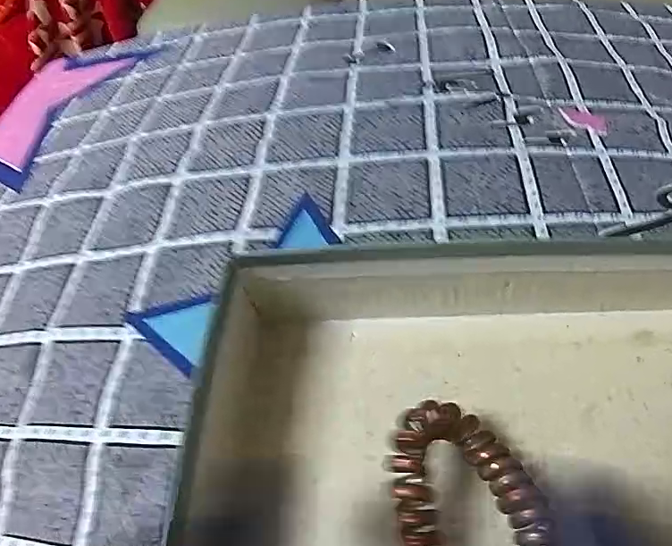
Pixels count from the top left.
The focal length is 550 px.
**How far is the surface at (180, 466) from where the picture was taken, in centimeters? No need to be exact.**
~13 centimeters

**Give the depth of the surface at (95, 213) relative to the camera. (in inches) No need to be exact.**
~10 inches

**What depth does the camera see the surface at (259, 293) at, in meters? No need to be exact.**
~0.17 meters

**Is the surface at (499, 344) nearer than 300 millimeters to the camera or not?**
yep

